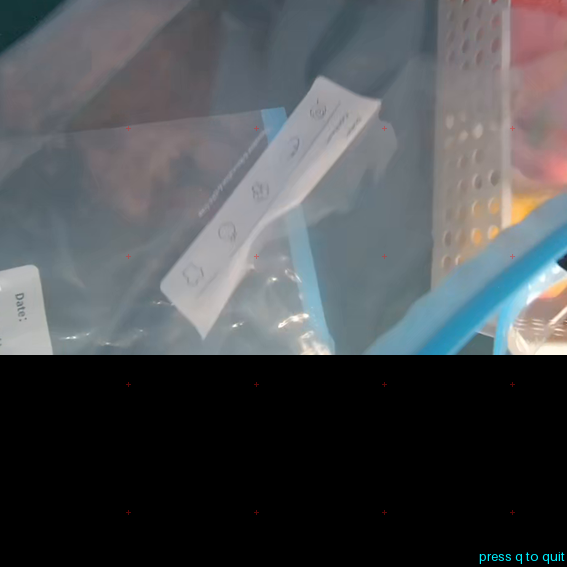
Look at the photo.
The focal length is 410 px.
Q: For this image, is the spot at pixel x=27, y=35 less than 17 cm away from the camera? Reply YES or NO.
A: NO
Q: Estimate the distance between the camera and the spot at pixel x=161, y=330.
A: 22.7 cm
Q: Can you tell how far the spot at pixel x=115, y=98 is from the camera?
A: 23.7 cm
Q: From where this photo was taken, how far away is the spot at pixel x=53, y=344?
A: 21.7 cm
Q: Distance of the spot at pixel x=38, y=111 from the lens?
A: 22.9 cm
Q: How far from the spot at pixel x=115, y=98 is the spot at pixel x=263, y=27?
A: 9.3 cm
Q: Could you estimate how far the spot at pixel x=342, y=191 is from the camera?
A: 25.6 cm
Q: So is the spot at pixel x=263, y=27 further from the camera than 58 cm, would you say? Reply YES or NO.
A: NO
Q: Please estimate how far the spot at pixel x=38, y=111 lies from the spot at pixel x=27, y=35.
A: 3.8 cm
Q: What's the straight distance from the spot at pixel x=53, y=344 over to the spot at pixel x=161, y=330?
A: 4.8 cm
